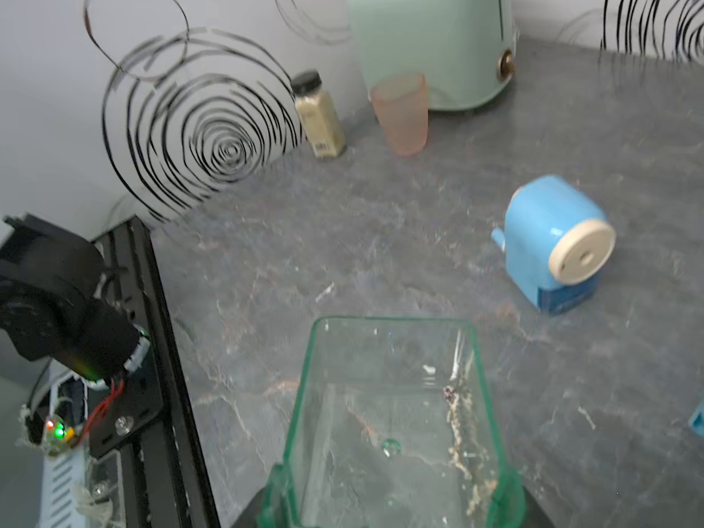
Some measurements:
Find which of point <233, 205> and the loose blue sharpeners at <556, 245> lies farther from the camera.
point <233, 205>

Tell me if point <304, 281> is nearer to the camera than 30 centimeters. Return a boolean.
False

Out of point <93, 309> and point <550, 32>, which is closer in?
point <93, 309>

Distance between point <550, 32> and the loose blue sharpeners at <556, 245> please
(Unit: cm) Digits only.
58.5

